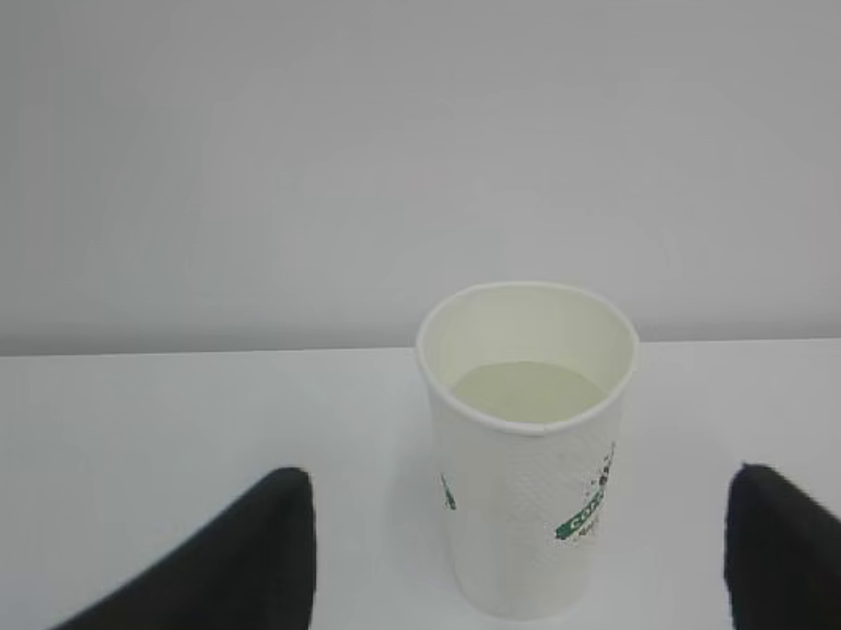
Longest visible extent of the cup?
13.1 cm

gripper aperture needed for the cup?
6.4 cm

